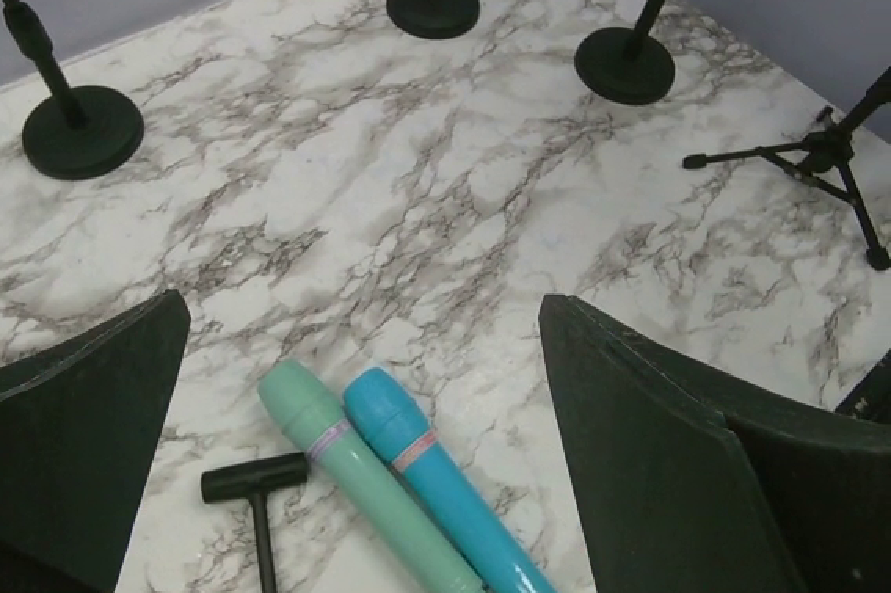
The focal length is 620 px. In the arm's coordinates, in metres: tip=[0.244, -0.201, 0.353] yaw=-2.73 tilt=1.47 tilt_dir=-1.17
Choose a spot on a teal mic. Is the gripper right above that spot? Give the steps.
Teal mic: at (360, 477)
Where the gripper would land: (353, 531)
Gap right in the picture ~ 0.003 m
Gap up in the picture ~ 0.028 m
Picture right, in the arm's axes = (cos(yaw), sin(yaw)) = (cos(-2.73), sin(-2.73)) = (-0.916, -0.400)
Picture up, in the arm's axes = (-sin(yaw), cos(yaw)) = (0.400, -0.916)
Move = gap right * picture right + gap up * picture up = 0.003 * (-0.916, -0.400) + 0.028 * (0.400, -0.916) = (0.008, -0.027) m
New position = tip + move = (0.244, -0.201) + (0.008, -0.027) = (0.252, -0.228) m
Length of the move = sqrt(0.008**2 + (-0.027)**2) = 0.028 m
Lined up (within 0.02 m)? 0.028 >= 0.02, so no
